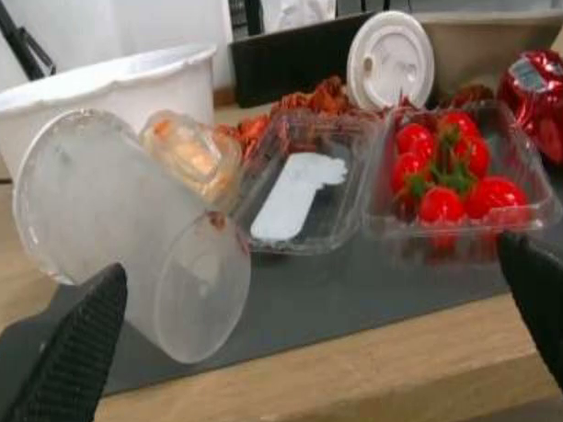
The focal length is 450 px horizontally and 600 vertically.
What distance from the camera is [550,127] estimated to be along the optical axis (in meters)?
0.327

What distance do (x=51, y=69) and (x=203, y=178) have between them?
41.6 cm

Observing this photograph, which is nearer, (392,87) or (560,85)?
(560,85)

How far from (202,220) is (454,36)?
343mm

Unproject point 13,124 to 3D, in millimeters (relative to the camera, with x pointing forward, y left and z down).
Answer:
(342, 207, -50)

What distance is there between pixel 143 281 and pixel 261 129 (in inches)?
9.83

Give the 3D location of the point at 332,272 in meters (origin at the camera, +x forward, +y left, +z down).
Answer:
(0.265, -0.031, 0.028)

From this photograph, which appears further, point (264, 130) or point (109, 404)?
point (264, 130)

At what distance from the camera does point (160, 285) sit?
19.5 centimetres

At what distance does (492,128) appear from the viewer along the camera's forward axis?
0.383 meters

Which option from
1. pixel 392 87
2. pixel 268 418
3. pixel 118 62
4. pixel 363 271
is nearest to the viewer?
pixel 268 418

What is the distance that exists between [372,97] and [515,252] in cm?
36.1

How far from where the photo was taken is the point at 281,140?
1.388ft

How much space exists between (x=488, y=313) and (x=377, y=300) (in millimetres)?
53

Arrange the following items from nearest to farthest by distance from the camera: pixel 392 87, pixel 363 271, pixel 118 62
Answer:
pixel 363 271 < pixel 392 87 < pixel 118 62

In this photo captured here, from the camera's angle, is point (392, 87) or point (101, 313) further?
point (392, 87)

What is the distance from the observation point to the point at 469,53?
444 mm

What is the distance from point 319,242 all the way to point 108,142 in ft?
0.420

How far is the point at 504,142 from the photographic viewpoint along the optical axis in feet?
1.131

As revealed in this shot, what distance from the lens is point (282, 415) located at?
0.185 meters

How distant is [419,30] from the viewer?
0.459 m

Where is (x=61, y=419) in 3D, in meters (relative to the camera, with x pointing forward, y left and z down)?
(0.084, 0.042, 0.030)

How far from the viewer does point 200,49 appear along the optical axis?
49.6cm
